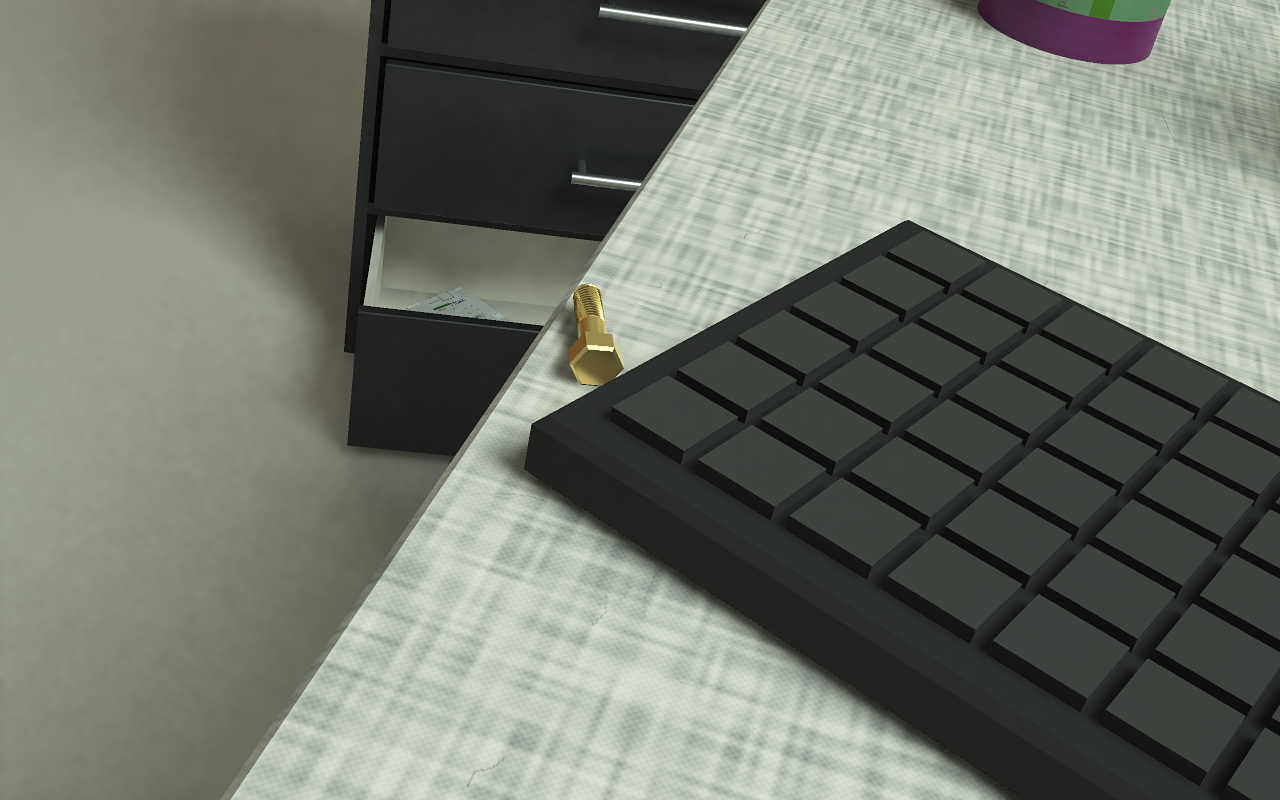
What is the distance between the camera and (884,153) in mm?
419

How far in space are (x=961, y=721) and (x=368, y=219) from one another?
1312 millimetres

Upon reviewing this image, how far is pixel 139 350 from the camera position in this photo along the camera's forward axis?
57.64 inches

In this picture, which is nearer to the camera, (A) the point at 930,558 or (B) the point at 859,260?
(A) the point at 930,558

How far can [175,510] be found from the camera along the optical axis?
1.288 m

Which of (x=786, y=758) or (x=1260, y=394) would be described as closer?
(x=786, y=758)

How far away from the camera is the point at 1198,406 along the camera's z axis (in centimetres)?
30.2

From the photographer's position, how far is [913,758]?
23.4 cm

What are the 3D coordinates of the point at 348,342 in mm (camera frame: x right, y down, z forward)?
(-287, -57, 1515)

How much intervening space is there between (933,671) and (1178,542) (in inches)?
2.35

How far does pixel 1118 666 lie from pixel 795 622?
5.0 centimetres

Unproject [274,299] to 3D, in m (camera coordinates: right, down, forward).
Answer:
(-0.375, -0.103, 1.577)

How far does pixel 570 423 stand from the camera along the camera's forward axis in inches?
10.47

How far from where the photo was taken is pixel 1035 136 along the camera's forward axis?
448mm

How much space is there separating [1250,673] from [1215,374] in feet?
0.304

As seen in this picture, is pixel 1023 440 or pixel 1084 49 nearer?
pixel 1023 440

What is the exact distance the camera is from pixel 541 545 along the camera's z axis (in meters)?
0.260

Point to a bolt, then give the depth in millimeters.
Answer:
[593,342], 297 millimeters
